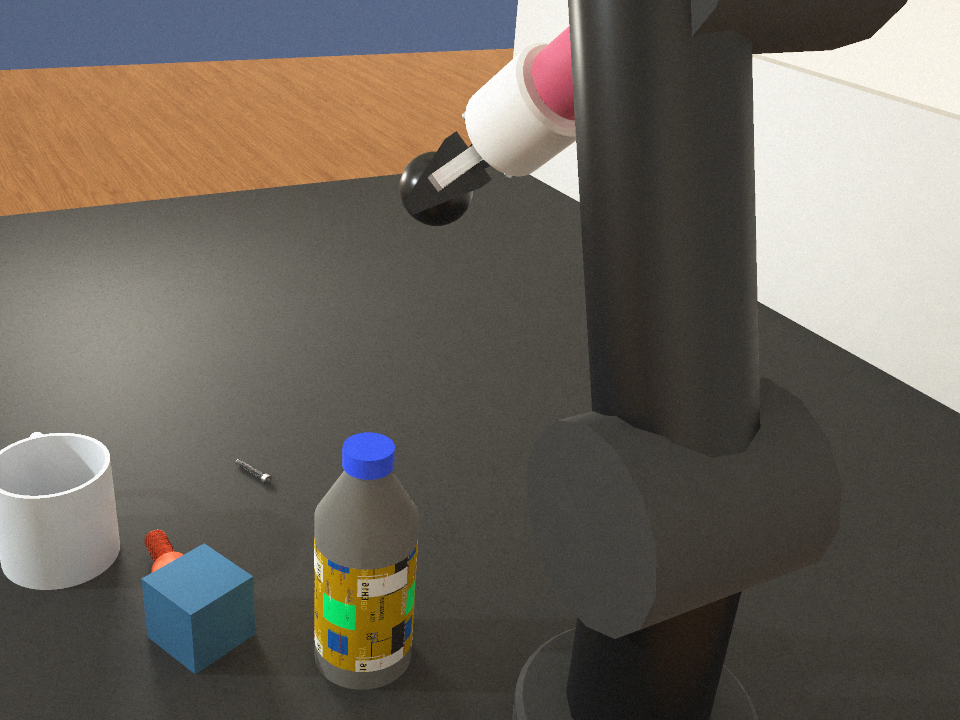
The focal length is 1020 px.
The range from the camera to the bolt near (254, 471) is 824 mm.
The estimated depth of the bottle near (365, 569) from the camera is 591 mm.
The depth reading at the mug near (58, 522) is 671 mm.
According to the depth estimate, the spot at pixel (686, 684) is 536 mm from the camera.
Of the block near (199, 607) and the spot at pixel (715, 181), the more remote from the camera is the block near (199, 607).
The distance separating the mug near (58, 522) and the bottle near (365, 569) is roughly 227 mm.
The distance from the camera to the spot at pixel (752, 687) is 662 mm.
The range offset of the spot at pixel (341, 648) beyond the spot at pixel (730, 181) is 164 mm.
